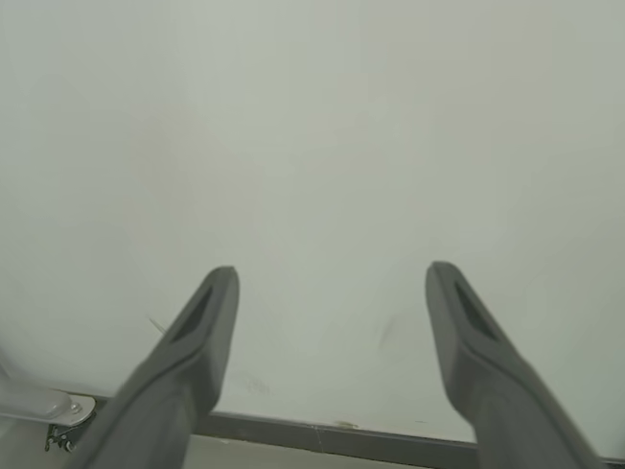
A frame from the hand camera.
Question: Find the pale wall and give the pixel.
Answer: column 307, row 93

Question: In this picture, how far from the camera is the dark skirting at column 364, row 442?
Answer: 522 millimeters

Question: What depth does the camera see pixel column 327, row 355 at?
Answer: 473 millimeters

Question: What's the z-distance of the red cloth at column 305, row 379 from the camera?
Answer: Not in the image

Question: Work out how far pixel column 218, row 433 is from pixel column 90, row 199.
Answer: 337 millimeters

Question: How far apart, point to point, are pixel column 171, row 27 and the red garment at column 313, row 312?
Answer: Not found

